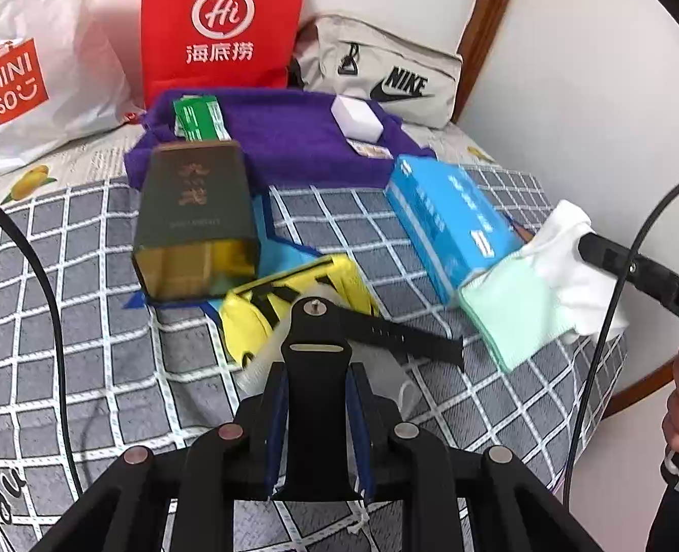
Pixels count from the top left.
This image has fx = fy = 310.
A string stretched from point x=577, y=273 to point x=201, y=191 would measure 245 mm.
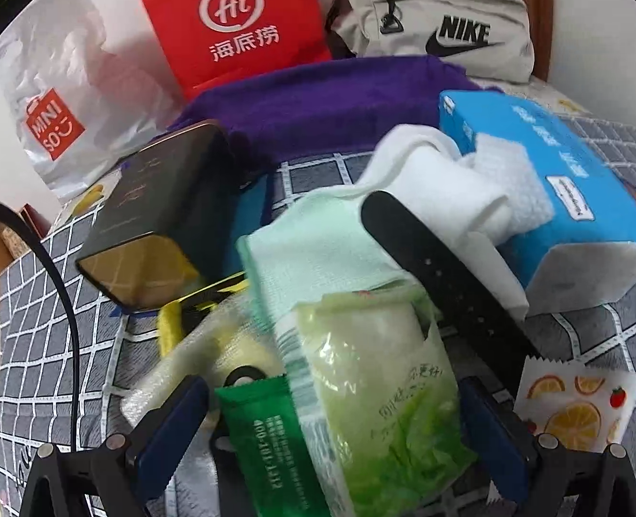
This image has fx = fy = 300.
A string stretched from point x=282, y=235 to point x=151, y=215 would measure 66 mm.
